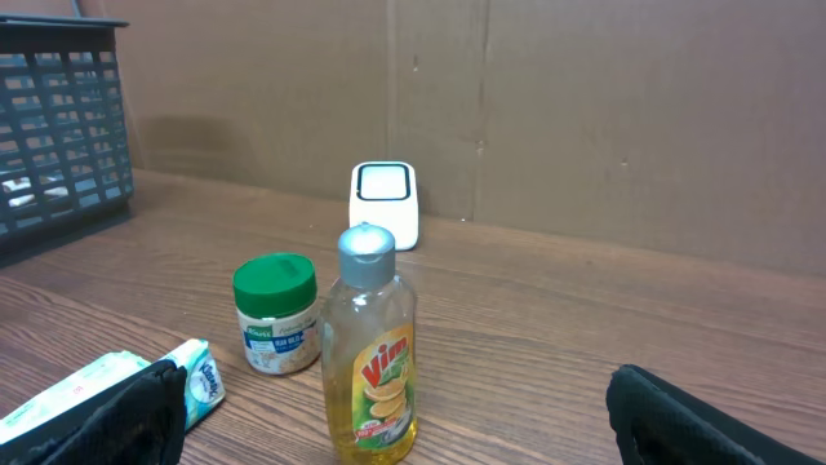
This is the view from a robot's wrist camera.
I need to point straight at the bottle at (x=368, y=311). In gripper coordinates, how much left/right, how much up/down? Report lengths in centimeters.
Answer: Left 2.3 centimeters, down 6.4 centimeters.
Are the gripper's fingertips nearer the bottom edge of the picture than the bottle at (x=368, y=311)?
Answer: Yes.
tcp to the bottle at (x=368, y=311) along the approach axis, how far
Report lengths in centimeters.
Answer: Approximately 11.7 centimeters.
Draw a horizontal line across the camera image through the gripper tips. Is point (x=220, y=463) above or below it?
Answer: Below.
